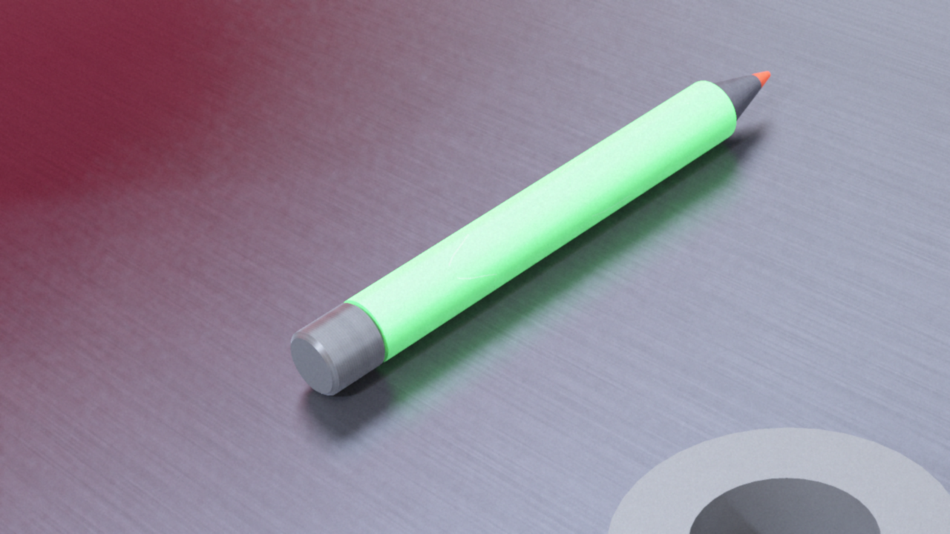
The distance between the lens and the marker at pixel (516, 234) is 44.1 centimetres.
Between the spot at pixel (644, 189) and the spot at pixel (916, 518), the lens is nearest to the spot at pixel (916, 518).
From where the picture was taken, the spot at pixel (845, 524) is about 35.4 centimetres away.
